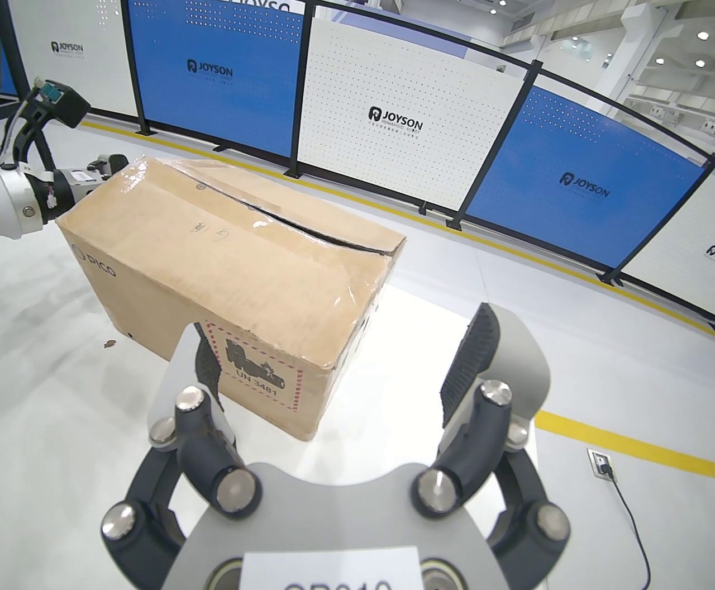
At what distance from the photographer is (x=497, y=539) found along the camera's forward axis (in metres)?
0.067

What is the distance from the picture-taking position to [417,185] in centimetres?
220.3

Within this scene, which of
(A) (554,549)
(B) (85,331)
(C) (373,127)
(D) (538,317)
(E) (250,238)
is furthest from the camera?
(C) (373,127)

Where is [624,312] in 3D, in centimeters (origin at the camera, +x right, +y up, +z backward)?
(213.8, -12.8, -188.7)

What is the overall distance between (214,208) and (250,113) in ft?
7.774

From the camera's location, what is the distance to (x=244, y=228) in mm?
284

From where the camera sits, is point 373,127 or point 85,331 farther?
point 373,127

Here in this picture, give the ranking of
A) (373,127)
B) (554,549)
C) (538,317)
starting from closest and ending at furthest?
(554,549) < (538,317) < (373,127)

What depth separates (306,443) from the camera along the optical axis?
0.312 meters

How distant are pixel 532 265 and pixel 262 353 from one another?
2423 mm

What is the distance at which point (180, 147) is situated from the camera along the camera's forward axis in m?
2.205

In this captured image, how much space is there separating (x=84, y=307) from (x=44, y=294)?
6.8 cm

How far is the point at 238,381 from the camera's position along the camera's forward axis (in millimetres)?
288

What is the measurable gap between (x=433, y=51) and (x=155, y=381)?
7.560ft

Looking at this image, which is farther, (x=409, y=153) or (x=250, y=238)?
(x=409, y=153)

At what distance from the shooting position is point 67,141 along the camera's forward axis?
1.918m

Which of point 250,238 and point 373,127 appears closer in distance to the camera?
point 250,238

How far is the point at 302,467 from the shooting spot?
0.965ft

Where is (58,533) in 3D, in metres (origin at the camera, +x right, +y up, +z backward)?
(-0.250, -0.209, -0.212)

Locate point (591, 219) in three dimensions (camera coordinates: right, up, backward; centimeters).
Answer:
(196.6, 60.3, -198.6)

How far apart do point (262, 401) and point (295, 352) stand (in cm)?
12.4

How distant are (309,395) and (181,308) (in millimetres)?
137

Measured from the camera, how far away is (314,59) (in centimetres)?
182.7
